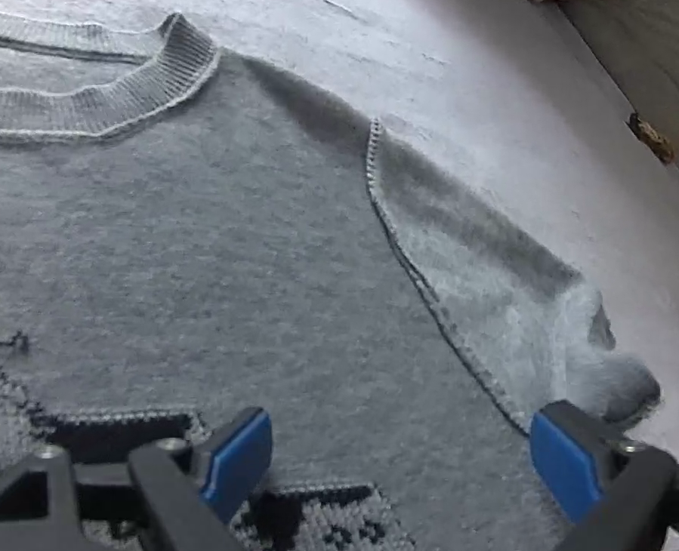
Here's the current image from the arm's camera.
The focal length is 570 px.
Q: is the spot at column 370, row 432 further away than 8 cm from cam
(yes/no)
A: yes
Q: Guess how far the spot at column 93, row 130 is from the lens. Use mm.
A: around 194 mm
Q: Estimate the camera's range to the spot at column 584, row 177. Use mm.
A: around 453 mm
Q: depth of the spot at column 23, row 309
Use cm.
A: around 15 cm
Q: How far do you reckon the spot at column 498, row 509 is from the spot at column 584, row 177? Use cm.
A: around 34 cm
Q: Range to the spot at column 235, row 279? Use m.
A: around 0.19 m
